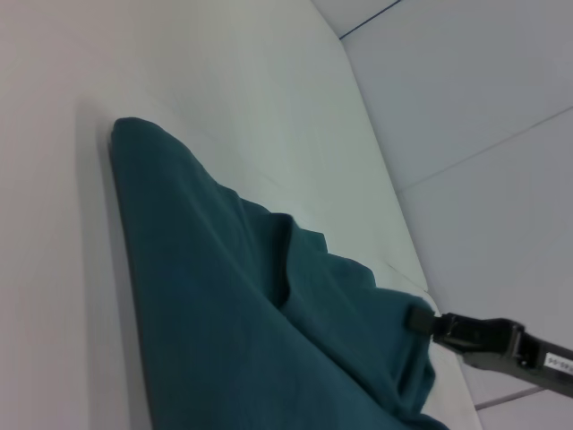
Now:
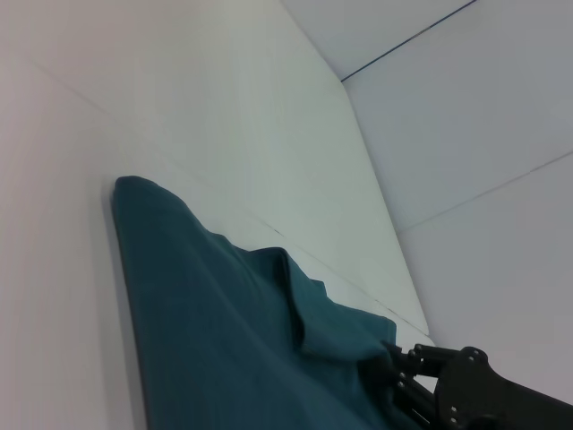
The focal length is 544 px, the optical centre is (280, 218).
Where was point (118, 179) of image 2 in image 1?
[117, 121]
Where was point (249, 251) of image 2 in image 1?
[249, 201]
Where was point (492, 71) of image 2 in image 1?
[493, 25]
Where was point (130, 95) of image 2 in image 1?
[124, 39]
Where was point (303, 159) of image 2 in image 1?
[302, 114]
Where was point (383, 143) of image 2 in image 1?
[382, 102]
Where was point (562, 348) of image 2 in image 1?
[560, 302]
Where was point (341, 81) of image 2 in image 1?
[339, 38]
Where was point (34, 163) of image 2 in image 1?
[29, 101]
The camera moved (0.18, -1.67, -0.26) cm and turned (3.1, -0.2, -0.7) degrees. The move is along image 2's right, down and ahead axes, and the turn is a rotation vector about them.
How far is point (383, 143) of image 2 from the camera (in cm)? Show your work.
Same point in image 1: (382, 102)
Lens distortion: small
Without the rotation = (382, 102) rotated by (-3.1, 0.2, 0.7) degrees = (384, 134)
Shift in y = 134 - 143 = -9 px, too small to triangulate
Estimated depth ≈ 105.6 cm
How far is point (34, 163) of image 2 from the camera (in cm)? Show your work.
Same point in image 1: (29, 101)
Lens distortion: small
Without the rotation = (29, 101) rotated by (-3.1, 0.2, 0.7) degrees = (35, 129)
Shift in y = 129 - 163 = -34 px
Pixels from centre = 129 - 218 = -89 px
Depth = (focal length * move down - pixels from centre * move ahead) / shift = (544 * (-1.67) - (-89) * (-0.26)) / (-34) = (-908.48 - 23.14) / (-34) = -931.62 / (-34) = 27.4 cm
